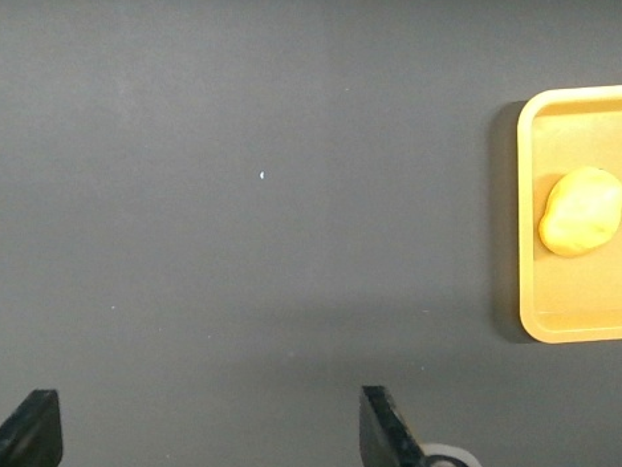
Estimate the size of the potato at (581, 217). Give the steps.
Physical span ≈ 9.2 cm
Edge pixels: (567, 257), (598, 169)
Apparent span = sqrt((598 - 567)^2 + (257 - 169)^2) = 93 px
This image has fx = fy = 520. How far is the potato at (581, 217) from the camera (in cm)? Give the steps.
Distance = focal length * physical span / apparent span = 520 * 9.2 / 93 = 51.4 cm
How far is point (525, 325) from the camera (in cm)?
53.6
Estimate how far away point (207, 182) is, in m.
0.55
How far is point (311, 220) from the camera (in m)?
0.56
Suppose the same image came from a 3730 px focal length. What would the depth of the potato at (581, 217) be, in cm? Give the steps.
Distance = focal length * physical span / apparent span = 3730 * 9.2 / 93 = 369.0 cm
